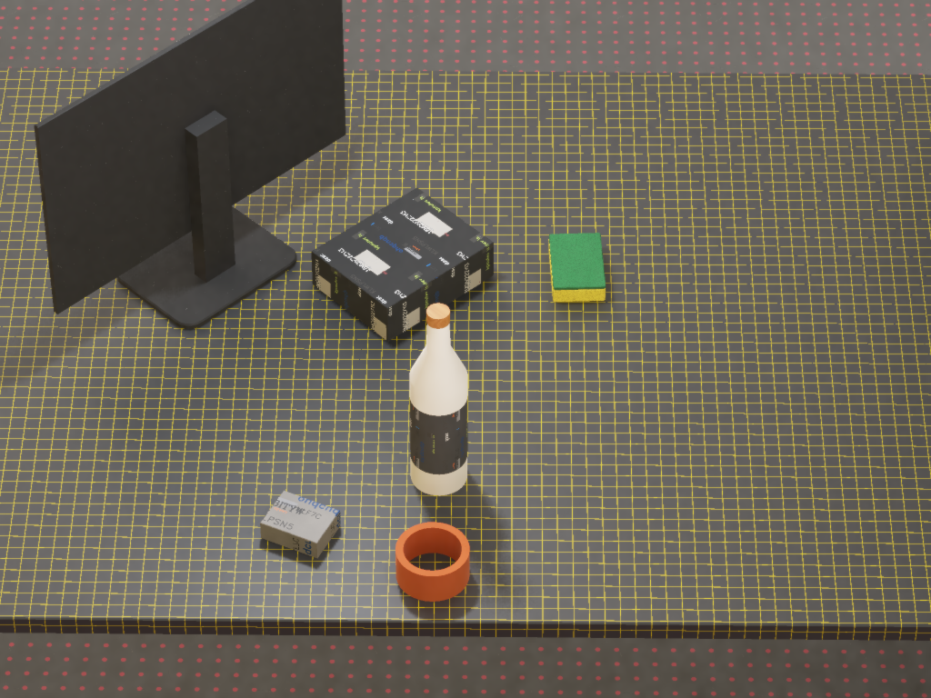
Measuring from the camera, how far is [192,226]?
5.006 meters

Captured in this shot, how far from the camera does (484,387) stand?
4.920 metres

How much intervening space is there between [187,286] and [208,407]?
0.236 m

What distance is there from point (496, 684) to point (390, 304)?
3.014ft

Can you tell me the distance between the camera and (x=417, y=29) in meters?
6.820

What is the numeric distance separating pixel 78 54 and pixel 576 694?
1.825 meters

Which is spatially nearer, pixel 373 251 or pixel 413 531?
pixel 413 531

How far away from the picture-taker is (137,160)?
4.848 meters

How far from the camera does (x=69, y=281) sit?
15.990ft

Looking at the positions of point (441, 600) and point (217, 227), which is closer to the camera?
point (441, 600)

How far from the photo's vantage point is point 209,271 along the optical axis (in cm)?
504.9

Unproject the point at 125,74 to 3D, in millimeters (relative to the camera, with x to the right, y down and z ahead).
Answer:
(-450, -363, 4739)

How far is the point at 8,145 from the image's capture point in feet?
17.346

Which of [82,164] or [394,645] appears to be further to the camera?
[394,645]

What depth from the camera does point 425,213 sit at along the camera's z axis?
5.084 metres

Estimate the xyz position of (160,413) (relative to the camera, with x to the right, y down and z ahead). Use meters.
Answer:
(-0.416, 0.089, 4.882)

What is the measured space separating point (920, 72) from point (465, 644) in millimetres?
1669
